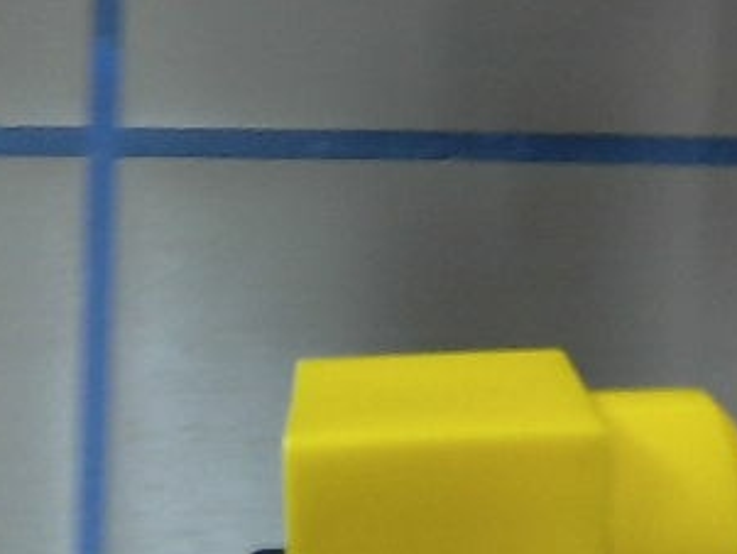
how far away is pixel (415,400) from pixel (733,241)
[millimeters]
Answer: 264 mm
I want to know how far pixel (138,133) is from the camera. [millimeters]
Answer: 384 mm
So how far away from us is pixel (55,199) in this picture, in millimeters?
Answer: 389 mm
